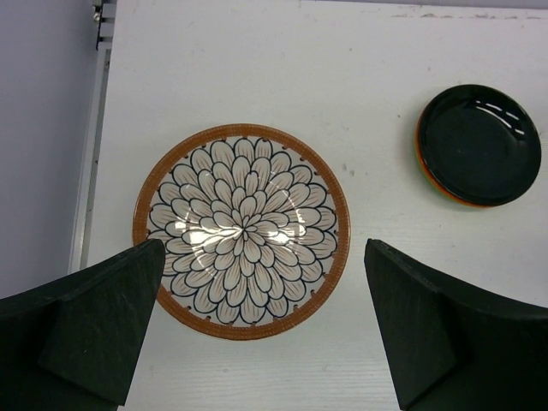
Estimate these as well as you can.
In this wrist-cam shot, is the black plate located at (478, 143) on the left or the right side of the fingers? Right.
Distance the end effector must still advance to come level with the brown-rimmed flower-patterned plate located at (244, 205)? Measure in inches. 5.4 in.
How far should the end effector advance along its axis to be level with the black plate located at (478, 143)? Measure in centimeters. 23.1 cm.
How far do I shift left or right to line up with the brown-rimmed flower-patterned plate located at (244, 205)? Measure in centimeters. Left 2.6 cm.
